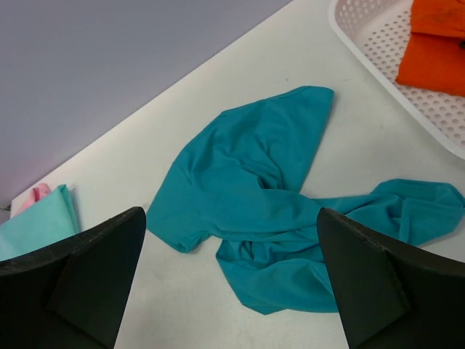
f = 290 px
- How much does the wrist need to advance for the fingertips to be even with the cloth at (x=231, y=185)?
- About 19.8 centimetres.
